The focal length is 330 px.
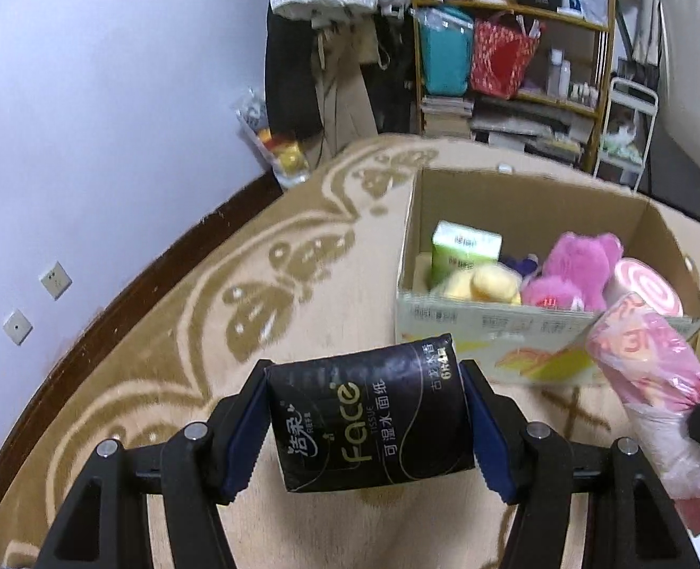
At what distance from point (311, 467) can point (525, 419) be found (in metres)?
0.067

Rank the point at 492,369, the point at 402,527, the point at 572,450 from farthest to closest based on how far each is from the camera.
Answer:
1. the point at 492,369
2. the point at 402,527
3. the point at 572,450

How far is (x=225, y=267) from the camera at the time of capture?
15.34 inches

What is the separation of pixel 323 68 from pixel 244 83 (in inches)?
12.89

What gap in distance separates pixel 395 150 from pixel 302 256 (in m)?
0.326

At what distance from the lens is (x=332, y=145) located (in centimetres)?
117.9

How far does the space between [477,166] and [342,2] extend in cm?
61.3

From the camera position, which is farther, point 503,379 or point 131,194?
point 131,194

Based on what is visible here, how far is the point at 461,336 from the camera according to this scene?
0.193 meters

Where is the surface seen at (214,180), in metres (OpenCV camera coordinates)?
(-0.520, -0.391, 1.131)

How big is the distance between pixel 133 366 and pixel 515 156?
67.3 centimetres

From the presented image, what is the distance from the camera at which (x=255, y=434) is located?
0.088 meters

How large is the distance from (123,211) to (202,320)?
82.4 centimetres

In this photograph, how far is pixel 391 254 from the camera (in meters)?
0.356

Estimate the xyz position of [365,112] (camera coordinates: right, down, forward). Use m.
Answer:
(0.051, -0.626, 1.079)

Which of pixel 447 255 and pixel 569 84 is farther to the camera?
pixel 569 84

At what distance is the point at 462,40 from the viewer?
0.784m

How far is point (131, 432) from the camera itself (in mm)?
246

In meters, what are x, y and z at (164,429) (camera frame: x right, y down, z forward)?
(-0.175, 0.136, 0.251)

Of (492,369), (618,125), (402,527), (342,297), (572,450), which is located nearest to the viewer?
(572,450)

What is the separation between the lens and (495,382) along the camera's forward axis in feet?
0.784

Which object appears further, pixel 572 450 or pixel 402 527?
pixel 402 527

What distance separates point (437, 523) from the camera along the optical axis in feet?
0.571
